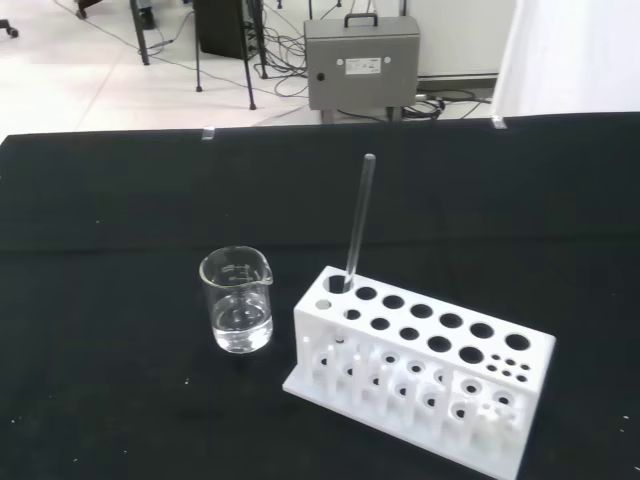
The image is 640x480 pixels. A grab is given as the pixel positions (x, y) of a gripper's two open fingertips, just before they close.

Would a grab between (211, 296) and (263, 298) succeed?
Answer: No

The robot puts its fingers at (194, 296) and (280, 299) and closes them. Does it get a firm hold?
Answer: Yes

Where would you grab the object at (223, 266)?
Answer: [[193, 294], [280, 280]]

